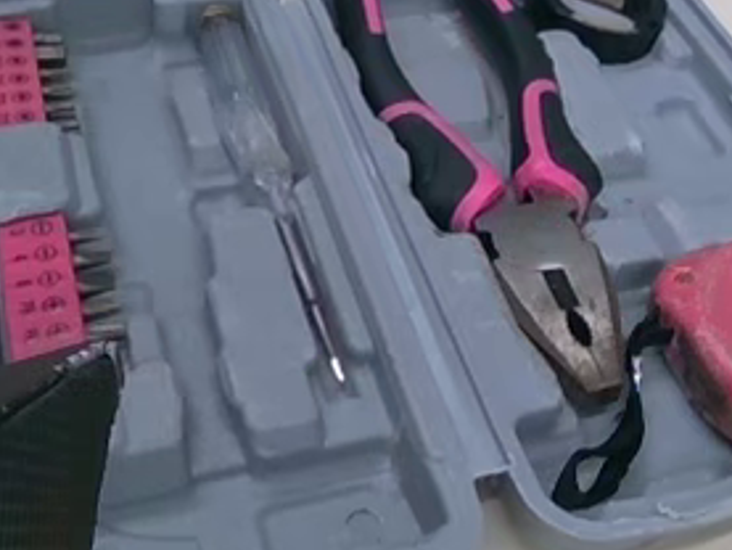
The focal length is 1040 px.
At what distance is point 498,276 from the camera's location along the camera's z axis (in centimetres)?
24.9

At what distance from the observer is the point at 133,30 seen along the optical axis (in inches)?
11.91

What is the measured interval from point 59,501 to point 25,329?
0.478 feet

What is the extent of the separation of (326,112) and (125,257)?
67mm

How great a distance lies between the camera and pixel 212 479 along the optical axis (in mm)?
210

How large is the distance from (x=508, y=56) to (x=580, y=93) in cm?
2.3

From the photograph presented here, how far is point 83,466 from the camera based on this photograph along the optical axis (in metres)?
0.093

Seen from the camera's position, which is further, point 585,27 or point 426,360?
point 585,27

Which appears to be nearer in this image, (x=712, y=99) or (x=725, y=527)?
(x=725, y=527)

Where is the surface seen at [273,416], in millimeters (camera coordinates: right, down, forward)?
(-19, 29, 217)

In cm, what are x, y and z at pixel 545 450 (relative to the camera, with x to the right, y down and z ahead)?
(3.8, 3.7, 22.2)

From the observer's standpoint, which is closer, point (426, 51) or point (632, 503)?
point (632, 503)

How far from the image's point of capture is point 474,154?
10.55 inches

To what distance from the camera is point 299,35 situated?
0.975ft

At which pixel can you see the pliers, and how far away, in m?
(545, 265), 0.250 m

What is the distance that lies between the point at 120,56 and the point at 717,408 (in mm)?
186

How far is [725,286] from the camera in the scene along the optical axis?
0.803ft

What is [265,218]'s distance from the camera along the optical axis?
0.252 meters
